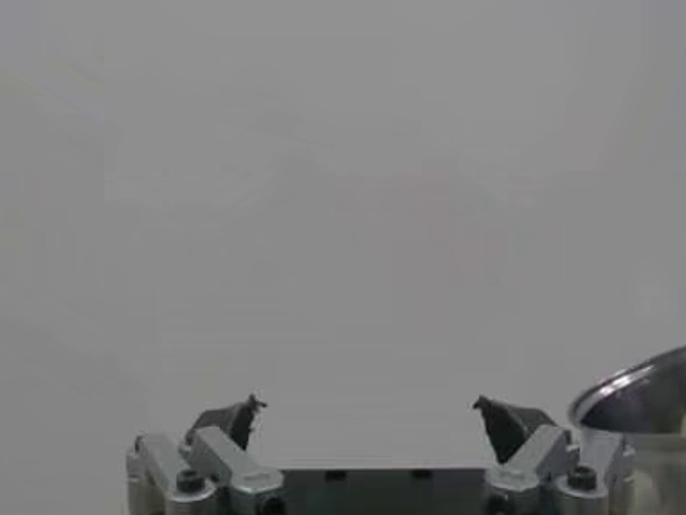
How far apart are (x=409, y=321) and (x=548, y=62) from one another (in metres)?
0.343

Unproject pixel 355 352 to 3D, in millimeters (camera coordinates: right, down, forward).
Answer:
(14, 105, 655)

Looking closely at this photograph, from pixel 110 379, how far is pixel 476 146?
1.583 feet

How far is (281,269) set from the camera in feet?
2.156

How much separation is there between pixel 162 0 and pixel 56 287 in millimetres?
339

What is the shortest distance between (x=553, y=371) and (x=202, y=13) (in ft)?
1.850

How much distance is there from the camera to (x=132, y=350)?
0.642m

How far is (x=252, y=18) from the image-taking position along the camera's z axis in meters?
0.672

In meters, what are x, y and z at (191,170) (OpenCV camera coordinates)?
(-0.168, -0.096, 0.658)

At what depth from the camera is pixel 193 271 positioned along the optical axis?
65.1 cm

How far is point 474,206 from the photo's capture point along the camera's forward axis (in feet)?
2.217

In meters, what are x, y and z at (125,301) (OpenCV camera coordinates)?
(-0.239, 0.049, 0.645)

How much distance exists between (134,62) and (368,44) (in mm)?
263

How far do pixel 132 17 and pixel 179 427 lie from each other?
457 millimetres

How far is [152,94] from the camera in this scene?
26.01 inches

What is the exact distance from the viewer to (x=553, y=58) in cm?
69.7

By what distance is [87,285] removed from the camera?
64.4cm

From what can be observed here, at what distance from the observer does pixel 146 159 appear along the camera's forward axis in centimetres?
65.6
